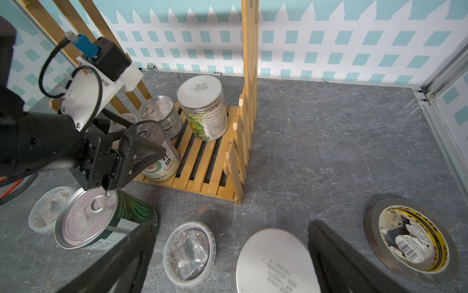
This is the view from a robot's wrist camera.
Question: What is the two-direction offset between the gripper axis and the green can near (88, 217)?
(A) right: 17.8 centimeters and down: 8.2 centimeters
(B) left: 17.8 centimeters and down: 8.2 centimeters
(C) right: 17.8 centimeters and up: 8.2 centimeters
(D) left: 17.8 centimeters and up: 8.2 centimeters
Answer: B

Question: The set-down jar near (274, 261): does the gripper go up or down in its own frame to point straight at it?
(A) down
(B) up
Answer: A

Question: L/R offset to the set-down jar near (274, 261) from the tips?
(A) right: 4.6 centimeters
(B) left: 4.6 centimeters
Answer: A

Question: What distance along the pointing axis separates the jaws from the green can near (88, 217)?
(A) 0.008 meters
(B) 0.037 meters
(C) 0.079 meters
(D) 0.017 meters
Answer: C

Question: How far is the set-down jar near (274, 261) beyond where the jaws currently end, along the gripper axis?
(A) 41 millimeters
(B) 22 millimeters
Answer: A

